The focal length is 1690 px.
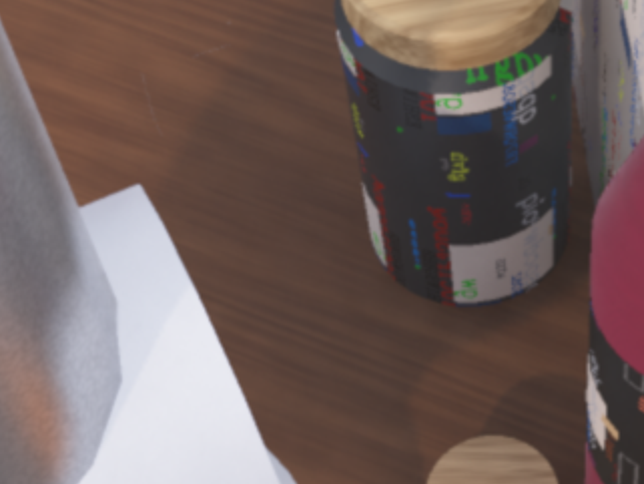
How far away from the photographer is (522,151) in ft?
1.58

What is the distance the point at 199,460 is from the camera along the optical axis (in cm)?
36.3

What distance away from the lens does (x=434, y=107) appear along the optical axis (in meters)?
0.46

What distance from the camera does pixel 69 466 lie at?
351 millimetres

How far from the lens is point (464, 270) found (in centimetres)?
52.3

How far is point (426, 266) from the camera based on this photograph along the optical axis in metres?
0.53
